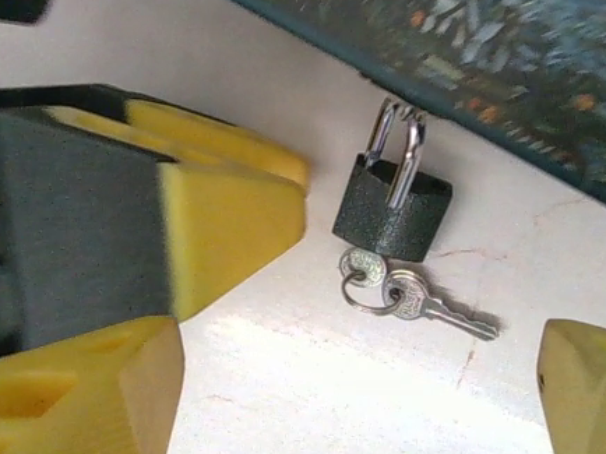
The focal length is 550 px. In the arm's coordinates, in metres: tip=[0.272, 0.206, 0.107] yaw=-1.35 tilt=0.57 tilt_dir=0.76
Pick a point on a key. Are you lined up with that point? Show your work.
Key: at (448, 316)
Going straight down, the gripper lands at: (448, 253)
Offset right in the image ≈ 0.000 m
Offset up in the image ≈ -0.021 m
Image right, in the arm's axes = (cos(yaw), sin(yaw)) = (cos(-1.35), sin(-1.35)) = (0.219, -0.976)
Image up, in the arm's axes = (-sin(yaw), cos(yaw)) = (0.976, 0.219)
Move = offset right × image right + offset up × image up = 0.000 × (0.219, -0.976) + (-0.021) × (0.976, 0.219) = (-0.020, -0.005) m
New position = tip + move = (0.272, 0.206) + (-0.020, -0.005) = (0.252, 0.201) m
Length of the move = √((-0.020)² + (-0.005)²) = 0.021 m
Lined up (within 0.02 m)? 0.021 ≥ 0.02, so no
